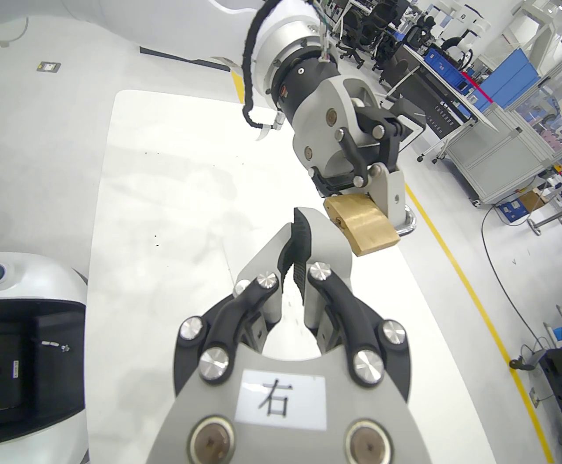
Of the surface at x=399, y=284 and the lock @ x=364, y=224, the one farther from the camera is the surface at x=399, y=284.
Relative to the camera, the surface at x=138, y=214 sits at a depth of 34.2cm.
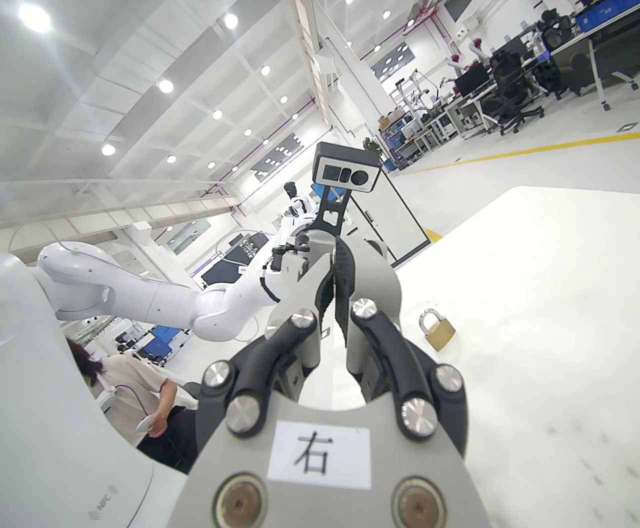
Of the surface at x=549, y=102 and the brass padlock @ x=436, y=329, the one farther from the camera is the surface at x=549, y=102.
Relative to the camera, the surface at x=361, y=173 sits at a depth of 23.9cm.
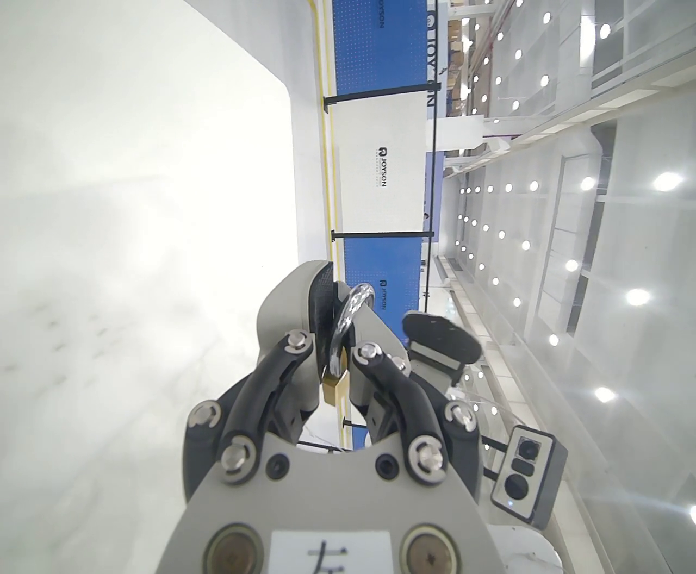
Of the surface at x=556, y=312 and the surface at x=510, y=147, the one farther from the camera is the surface at x=510, y=147.
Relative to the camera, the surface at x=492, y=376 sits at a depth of 965.3cm.
